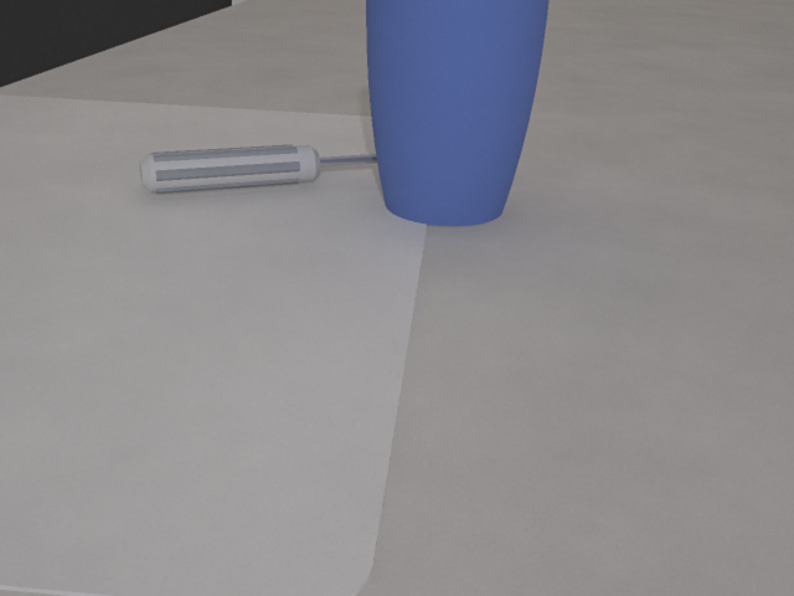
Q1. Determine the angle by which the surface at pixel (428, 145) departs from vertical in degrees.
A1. 8°.

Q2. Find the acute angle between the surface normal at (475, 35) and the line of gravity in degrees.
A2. 88°.

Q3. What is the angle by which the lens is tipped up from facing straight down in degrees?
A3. 66°.

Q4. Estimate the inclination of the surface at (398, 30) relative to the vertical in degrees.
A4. 2°.

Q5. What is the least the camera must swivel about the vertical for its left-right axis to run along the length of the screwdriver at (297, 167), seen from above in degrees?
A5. 21°.

